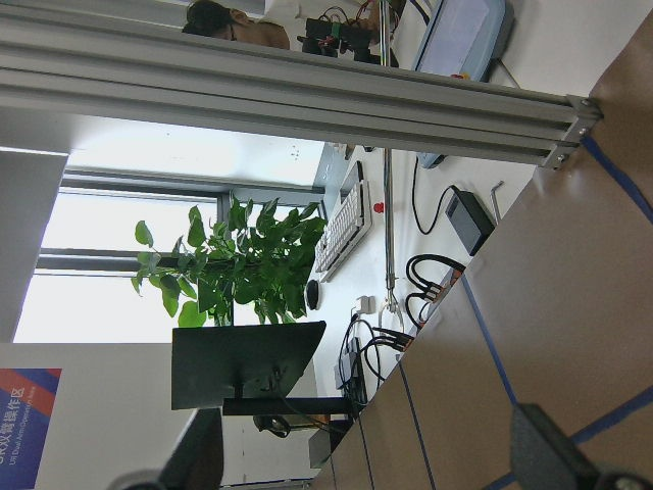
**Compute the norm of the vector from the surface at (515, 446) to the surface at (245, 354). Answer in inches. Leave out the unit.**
37.8

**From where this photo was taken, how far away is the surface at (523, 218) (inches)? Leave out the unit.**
20.4

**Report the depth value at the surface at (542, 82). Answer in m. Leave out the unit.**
0.611

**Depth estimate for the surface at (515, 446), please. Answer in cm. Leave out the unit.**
14.2

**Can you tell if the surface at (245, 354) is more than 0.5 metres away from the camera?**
yes

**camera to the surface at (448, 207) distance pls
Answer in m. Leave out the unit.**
0.760

